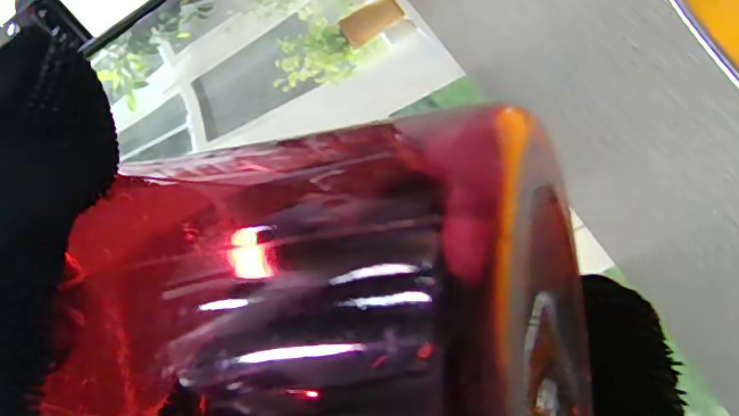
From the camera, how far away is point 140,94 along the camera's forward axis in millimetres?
916

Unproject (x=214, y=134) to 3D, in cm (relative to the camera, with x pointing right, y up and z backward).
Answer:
(-20.9, 9.8, -81.6)

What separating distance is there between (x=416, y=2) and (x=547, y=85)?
31.4cm

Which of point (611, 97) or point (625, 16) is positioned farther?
point (611, 97)

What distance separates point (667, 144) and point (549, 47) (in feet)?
0.378

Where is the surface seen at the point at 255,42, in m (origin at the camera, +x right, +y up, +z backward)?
(-0.167, 0.238, -0.894)

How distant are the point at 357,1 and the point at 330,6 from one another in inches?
1.54

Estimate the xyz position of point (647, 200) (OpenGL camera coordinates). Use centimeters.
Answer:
(15.5, 0.3, -40.0)

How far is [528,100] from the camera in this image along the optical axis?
1.727 ft

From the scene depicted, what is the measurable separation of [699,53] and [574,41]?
11.3cm

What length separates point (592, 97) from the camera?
0.399 m

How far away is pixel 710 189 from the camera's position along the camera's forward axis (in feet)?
1.060

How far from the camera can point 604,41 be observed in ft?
1.145

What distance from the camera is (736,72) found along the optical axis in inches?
8.70

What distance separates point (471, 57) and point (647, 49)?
32.3 cm

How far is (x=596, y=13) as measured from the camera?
34.1 cm

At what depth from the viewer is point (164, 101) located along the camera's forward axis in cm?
89.0

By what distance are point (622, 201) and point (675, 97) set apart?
0.142m

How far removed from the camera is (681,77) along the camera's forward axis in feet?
0.971
